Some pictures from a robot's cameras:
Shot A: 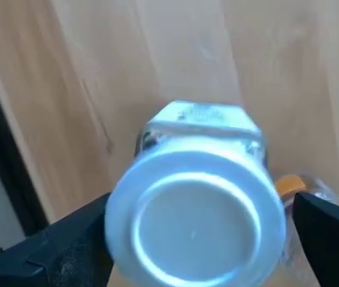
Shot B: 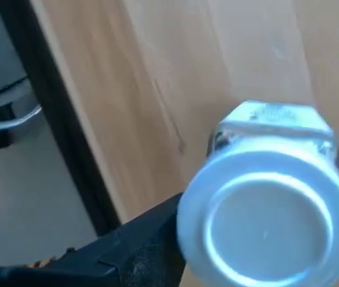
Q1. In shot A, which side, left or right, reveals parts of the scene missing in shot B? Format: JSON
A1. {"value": "right"}

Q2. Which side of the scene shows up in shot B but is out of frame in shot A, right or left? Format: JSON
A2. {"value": "left"}

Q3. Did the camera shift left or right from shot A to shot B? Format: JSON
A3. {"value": "left"}

